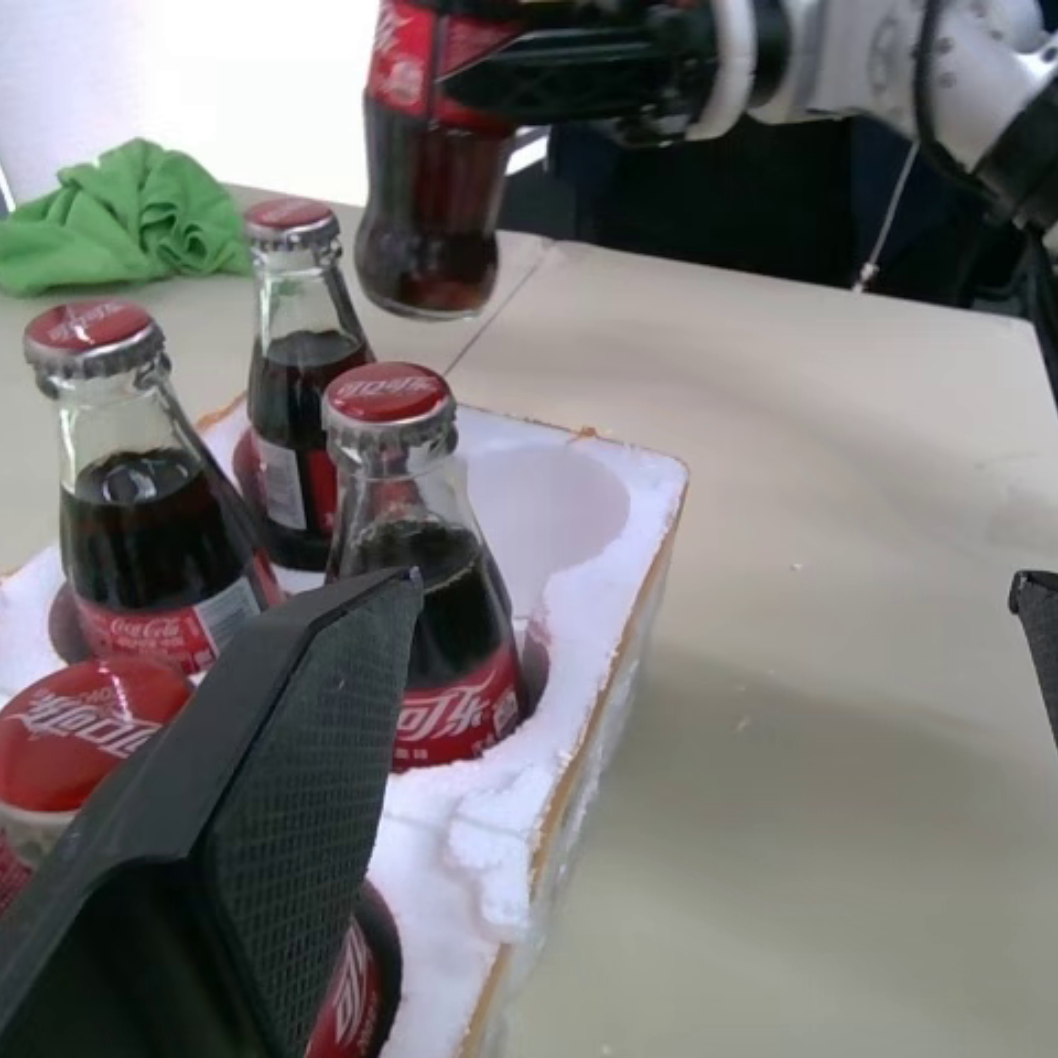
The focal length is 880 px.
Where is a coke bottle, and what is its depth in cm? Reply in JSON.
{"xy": [426, 243], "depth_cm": 32.4}
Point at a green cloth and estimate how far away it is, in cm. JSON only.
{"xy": [142, 214], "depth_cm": 62.8}
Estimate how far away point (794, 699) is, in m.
0.365
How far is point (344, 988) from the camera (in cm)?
16.9
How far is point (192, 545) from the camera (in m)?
0.230
